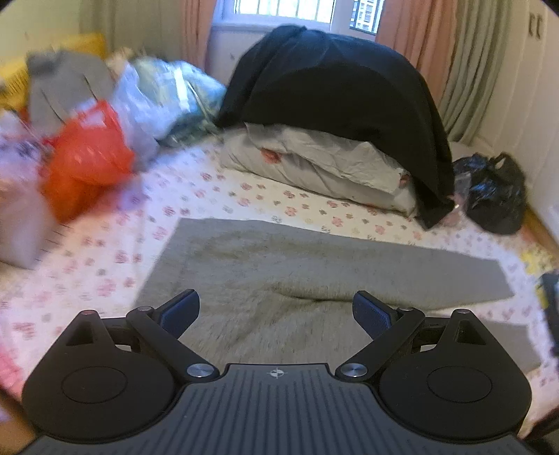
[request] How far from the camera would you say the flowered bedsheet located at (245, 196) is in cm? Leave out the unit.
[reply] 60.8
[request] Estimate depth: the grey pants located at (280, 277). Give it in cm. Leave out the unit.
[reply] 42.0
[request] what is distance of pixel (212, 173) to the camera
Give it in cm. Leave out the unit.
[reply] 66.6
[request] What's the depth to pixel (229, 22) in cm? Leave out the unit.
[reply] 94.2
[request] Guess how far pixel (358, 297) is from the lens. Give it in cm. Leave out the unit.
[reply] 12.8
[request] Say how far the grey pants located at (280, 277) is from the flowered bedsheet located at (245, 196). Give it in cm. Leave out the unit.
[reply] 25.9
